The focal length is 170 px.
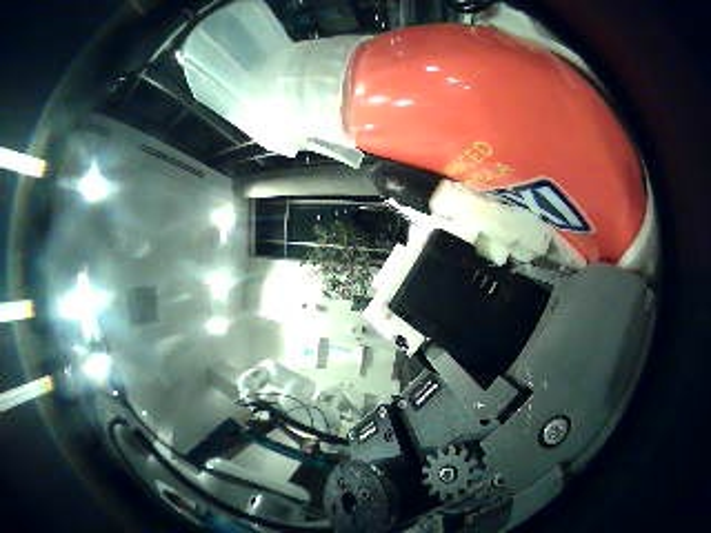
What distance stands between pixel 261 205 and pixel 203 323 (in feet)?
10.10

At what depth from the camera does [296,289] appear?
3754 mm

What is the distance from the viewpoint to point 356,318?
3605 mm

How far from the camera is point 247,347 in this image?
3756mm

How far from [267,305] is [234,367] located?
6.127 ft

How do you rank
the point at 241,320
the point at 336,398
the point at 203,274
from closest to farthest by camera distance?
the point at 336,398 → the point at 203,274 → the point at 241,320

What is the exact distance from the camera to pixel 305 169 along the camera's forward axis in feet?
8.80

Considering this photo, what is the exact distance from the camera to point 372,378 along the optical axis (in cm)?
364.3

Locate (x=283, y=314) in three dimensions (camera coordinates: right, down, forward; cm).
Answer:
(-170.7, 123.2, 377.3)

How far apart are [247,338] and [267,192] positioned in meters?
3.67

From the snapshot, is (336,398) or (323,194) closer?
(336,398)

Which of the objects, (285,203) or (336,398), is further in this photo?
(285,203)

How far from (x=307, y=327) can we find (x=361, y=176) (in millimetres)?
3340

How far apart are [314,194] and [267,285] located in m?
2.43

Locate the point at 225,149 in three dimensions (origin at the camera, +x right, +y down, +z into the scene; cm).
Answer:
(-208.5, -181.2, 197.1)

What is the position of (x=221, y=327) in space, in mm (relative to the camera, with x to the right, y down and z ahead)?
(-2928, 1425, 2962)

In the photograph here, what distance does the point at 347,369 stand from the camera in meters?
3.72

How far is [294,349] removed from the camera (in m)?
3.71

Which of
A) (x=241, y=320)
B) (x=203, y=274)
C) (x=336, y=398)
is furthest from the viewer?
(x=241, y=320)

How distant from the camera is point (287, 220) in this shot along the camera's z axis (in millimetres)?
3921

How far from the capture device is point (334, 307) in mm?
3659

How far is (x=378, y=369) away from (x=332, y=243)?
319.5cm
